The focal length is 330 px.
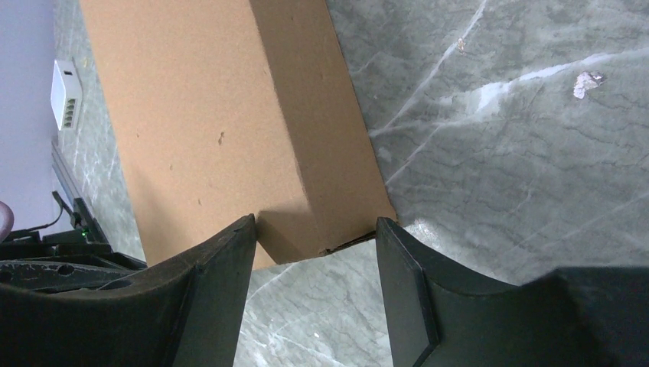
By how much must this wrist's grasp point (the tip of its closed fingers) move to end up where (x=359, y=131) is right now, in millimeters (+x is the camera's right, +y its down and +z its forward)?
(20, -45, 21)

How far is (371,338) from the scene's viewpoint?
19.6 centimetres

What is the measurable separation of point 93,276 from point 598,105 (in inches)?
12.80

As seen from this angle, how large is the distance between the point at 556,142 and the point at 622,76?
0.092ft

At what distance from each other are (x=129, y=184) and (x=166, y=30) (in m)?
0.120

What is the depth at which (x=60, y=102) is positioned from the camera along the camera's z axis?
0.537 metres

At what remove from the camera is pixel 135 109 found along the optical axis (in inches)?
8.63

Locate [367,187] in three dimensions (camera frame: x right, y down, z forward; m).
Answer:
(0.018, 0.003, 0.160)

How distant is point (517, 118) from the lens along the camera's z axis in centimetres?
13.1

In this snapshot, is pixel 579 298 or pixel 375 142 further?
pixel 375 142

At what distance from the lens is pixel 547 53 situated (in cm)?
12.2

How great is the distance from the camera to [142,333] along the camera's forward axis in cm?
5.7

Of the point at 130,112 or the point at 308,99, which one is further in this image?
the point at 130,112

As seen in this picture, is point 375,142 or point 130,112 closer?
point 375,142

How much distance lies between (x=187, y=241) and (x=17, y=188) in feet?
2.584

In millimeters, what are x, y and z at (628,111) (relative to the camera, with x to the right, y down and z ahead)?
(100, -24, 110)

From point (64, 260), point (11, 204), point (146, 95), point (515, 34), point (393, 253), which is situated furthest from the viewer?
point (11, 204)

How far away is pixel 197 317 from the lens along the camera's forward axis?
80mm

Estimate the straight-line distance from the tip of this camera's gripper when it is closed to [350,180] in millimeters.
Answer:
24

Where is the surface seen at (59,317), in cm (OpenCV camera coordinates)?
(-3.6, 1.8, 4.4)

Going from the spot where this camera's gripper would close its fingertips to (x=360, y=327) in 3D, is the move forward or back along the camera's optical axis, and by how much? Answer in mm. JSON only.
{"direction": "forward", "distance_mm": 51}

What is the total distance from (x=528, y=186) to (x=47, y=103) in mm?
849

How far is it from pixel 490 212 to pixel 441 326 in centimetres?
9.5

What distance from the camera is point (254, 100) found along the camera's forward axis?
0.141m

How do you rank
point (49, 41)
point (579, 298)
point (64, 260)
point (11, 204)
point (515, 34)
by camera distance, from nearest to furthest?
point (579, 298) → point (515, 34) → point (64, 260) → point (49, 41) → point (11, 204)

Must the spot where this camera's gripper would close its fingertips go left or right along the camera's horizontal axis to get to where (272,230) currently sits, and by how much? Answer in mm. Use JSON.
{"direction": "left", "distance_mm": 19}

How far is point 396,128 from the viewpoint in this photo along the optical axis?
6.59 inches
